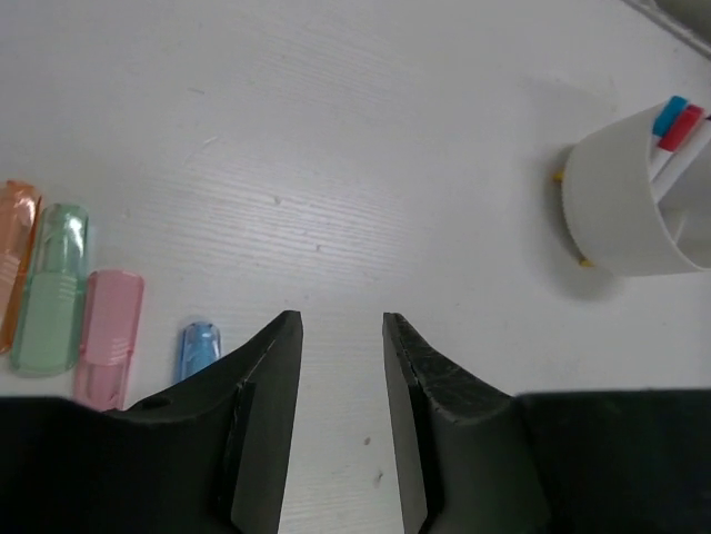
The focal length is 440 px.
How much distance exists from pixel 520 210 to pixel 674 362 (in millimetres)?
286

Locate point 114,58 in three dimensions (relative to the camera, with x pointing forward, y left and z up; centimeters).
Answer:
(24.7, 14.0, 12.3)

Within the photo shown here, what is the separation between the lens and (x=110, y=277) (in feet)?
0.739

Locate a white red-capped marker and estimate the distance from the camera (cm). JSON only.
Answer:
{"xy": [691, 120], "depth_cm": 32.5}

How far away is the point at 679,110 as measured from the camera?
0.330 metres

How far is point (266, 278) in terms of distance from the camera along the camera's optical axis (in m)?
0.275

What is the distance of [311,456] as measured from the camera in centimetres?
27.7

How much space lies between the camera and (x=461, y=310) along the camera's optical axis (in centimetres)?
34.9

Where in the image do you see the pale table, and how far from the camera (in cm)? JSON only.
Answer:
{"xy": [334, 134], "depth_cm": 31.1}

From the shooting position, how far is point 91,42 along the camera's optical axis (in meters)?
0.242

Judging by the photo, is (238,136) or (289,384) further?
(238,136)

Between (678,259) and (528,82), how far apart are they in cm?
21.2

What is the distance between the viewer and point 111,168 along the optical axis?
0.787 feet

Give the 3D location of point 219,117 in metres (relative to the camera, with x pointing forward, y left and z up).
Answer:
(0.272, 0.088, 0.098)

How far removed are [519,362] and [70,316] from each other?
0.329 meters

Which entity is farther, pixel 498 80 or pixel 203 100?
pixel 498 80

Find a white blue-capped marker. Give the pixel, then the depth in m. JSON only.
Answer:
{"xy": [670, 112], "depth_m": 0.333}

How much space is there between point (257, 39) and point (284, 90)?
37mm

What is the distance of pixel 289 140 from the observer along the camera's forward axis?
0.294 metres

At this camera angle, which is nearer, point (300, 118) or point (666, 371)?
point (300, 118)
